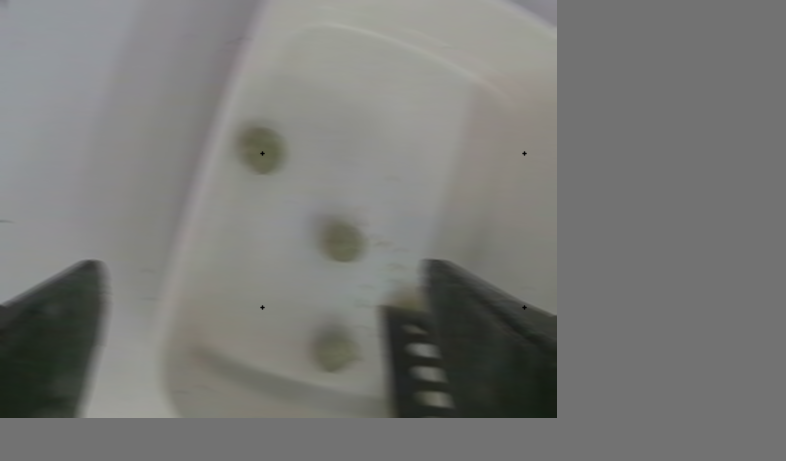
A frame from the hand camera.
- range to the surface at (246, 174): 423 mm
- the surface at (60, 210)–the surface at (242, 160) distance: 141 mm
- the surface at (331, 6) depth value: 413 mm
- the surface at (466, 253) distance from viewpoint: 460 mm
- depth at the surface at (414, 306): 451 mm
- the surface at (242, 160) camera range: 421 mm
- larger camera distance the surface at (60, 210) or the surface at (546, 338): The surface at (60, 210)
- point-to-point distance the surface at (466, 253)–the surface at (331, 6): 231 mm
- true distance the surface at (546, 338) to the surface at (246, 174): 343 mm
